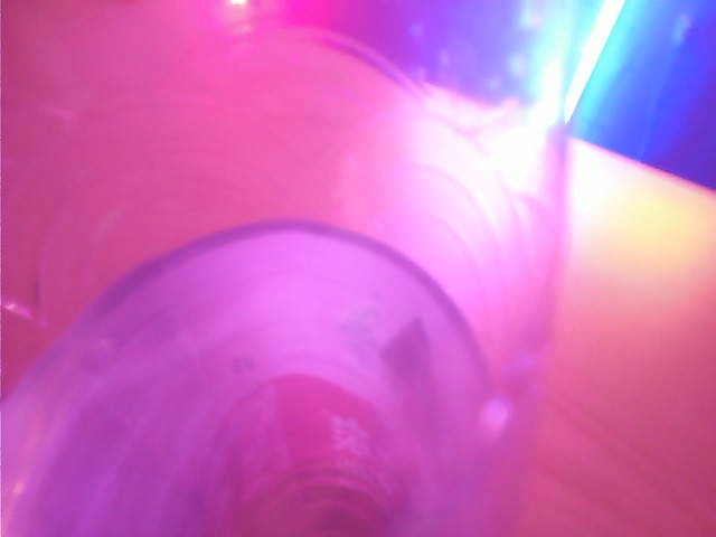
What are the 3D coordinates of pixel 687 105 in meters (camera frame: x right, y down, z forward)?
(0.919, -0.459, 1.452)

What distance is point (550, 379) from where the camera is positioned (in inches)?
11.66

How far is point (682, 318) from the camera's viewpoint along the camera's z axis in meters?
0.35

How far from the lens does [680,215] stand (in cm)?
45.9

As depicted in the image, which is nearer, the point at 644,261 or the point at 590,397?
the point at 590,397

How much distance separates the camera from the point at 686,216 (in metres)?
0.46

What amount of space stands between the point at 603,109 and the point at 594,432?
1603 mm

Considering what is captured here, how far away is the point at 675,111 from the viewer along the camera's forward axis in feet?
4.86

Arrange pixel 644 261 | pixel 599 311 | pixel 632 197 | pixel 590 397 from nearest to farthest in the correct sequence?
pixel 590 397 < pixel 599 311 < pixel 644 261 < pixel 632 197

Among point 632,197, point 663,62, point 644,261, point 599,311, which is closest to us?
point 599,311

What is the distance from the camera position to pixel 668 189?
1.627 feet

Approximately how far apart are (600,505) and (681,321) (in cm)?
16.8

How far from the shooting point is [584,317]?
341 millimetres

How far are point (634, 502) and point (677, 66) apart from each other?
1.56m

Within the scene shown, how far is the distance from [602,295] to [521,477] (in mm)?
166

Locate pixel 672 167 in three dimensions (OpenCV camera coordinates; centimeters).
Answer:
(93.6, -30.3, 155.2)

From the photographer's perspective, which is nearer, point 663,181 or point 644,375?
point 644,375

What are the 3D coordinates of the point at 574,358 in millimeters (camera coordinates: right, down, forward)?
(128, 56, 311)

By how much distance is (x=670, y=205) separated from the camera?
0.47 meters

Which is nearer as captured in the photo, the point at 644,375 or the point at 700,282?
the point at 644,375

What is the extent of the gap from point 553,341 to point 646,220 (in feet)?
0.65

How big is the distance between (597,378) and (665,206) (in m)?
0.25

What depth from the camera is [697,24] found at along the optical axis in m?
1.35
